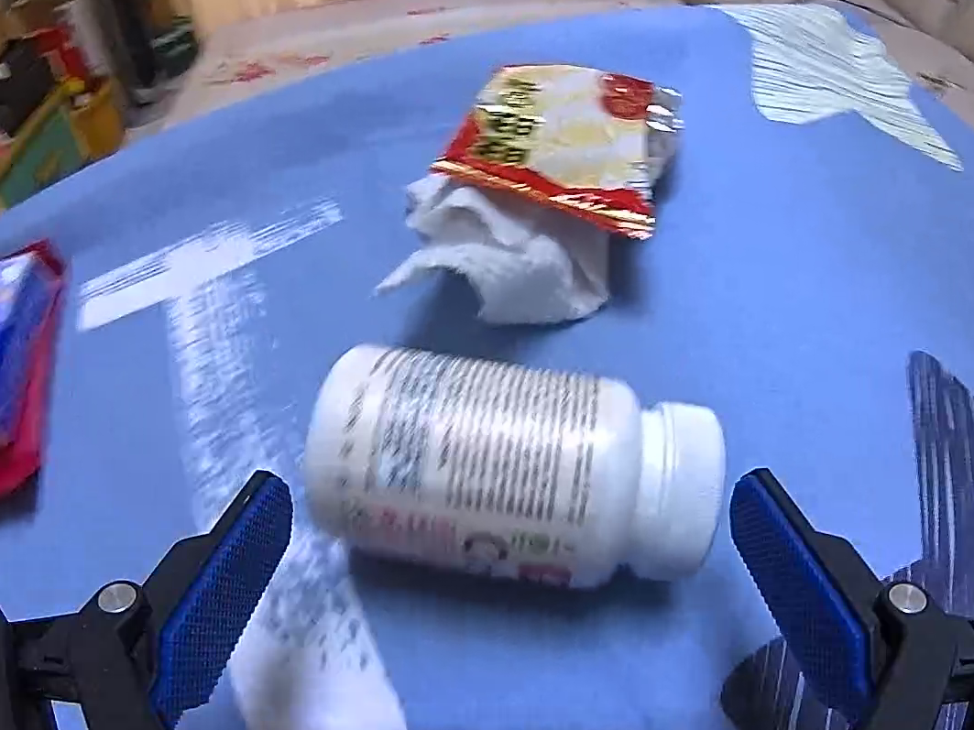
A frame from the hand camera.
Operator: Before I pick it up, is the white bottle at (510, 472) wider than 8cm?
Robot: no
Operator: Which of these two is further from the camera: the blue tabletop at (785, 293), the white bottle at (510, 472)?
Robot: the blue tabletop
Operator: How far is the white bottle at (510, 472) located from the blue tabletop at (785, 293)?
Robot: 13.3cm
